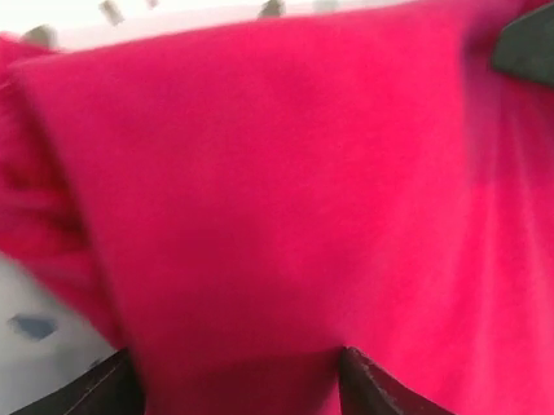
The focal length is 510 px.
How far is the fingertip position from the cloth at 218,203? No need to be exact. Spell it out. Five centimetres.
